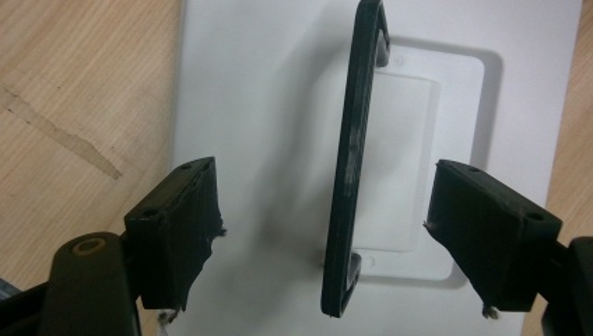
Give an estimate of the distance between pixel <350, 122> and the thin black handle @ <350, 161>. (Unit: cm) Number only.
1.2

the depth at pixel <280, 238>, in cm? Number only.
15.4

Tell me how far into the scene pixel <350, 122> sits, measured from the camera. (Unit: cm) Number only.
9.4

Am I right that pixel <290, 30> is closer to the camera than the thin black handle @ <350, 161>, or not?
no

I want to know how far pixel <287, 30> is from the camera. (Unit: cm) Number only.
14.6

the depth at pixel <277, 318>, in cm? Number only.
15.7

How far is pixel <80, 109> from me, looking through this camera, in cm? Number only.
15.5

